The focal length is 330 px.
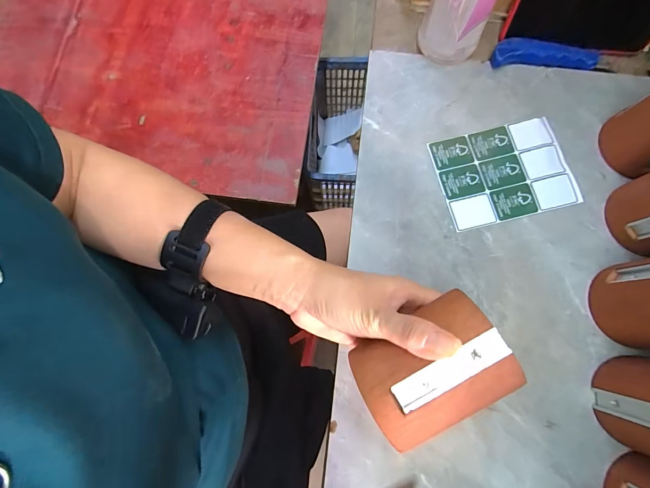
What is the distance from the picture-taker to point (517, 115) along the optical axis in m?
0.370

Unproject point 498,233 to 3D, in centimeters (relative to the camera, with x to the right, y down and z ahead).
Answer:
(17.6, -1.1, 34.0)

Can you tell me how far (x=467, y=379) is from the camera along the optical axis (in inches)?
8.47

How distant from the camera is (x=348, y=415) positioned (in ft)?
0.997

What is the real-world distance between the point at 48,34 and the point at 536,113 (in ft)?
3.227

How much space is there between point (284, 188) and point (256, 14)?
0.401 meters

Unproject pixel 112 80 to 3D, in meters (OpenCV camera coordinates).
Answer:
(-0.436, -0.334, 0.685)

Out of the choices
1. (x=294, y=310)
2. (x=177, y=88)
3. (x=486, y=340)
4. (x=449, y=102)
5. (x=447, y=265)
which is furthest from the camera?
(x=177, y=88)

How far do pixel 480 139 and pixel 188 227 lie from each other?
31.1cm

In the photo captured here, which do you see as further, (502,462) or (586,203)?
(586,203)

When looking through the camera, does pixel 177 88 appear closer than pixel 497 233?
No

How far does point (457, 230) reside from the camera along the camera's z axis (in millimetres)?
340

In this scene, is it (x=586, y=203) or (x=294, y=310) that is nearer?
(x=294, y=310)

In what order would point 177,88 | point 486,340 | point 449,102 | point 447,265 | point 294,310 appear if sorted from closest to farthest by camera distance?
point 486,340
point 294,310
point 447,265
point 449,102
point 177,88

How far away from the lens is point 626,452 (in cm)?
29.3

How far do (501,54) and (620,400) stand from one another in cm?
35.7

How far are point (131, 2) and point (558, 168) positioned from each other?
871 mm

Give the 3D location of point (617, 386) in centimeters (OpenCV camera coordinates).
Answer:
(24.6, 12.0, 28.1)

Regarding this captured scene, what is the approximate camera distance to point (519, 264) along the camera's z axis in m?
0.332

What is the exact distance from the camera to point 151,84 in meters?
0.673

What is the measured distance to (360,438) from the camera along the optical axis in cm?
30.0

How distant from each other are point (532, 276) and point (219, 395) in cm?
31.6

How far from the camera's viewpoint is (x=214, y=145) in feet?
2.107
